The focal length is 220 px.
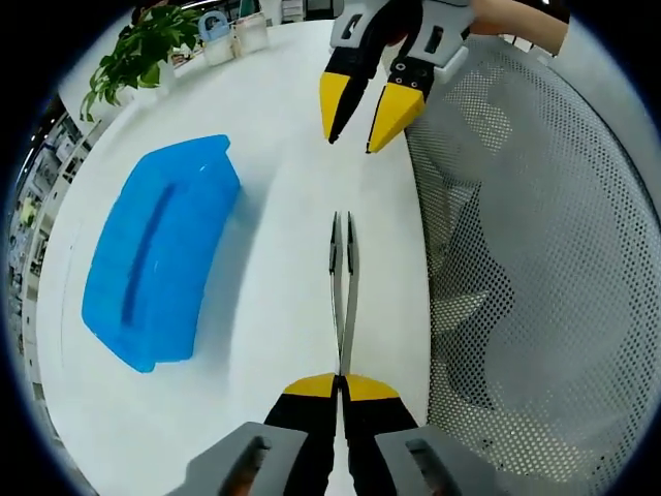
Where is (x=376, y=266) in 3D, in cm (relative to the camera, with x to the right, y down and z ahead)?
(2.2, -0.1, 14.7)

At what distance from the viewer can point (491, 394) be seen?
0.341 ft

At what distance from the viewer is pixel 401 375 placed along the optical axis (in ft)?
0.407

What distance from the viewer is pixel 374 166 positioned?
176mm

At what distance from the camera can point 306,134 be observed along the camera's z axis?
19.1cm

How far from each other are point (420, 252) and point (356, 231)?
0.160 feet

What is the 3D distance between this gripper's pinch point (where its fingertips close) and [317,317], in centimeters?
3.9

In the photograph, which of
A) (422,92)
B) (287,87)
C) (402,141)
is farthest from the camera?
(287,87)

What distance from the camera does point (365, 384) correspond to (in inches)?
3.61

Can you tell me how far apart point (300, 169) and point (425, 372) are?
186mm

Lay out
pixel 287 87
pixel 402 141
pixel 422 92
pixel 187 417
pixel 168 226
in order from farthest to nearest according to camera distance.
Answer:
pixel 287 87, pixel 402 141, pixel 168 226, pixel 187 417, pixel 422 92

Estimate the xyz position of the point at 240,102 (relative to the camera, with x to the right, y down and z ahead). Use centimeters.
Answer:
(-15.1, -24.0, 22.4)

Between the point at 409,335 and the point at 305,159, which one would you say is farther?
the point at 305,159

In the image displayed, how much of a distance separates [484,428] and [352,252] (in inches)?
6.29

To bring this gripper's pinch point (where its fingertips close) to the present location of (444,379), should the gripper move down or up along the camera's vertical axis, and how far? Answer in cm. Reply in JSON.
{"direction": "down", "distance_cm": 2.5}

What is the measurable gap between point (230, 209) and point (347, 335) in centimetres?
13.5

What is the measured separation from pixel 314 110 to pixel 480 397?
321 millimetres

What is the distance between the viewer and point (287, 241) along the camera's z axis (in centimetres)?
15.2

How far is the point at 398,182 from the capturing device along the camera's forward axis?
0.561 ft

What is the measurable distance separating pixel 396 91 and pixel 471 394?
0.198m

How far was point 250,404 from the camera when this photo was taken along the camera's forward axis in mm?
115

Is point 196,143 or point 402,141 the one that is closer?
point 196,143

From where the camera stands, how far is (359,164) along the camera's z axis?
177 mm

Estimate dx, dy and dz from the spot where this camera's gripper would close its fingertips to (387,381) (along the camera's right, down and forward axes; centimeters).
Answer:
(2.5, 1.4, 0.7)

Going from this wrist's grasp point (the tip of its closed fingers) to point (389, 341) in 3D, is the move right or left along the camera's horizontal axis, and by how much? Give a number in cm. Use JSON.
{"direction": "right", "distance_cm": 2.6}

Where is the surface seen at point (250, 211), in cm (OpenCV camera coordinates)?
(-7.5, -4.5, 16.0)
